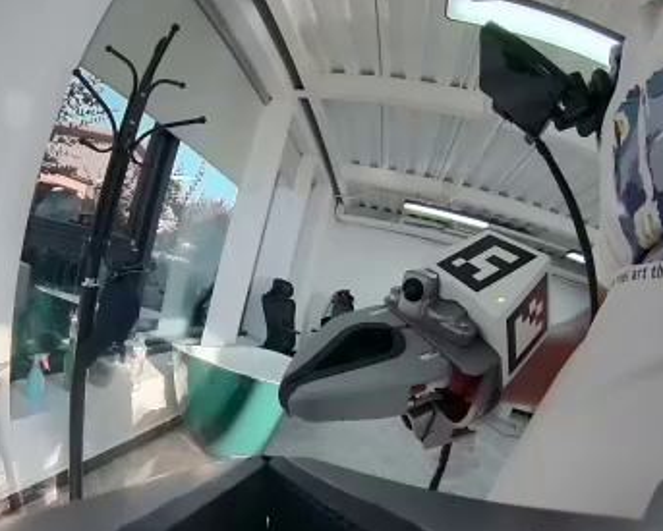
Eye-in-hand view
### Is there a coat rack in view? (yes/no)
Yes.

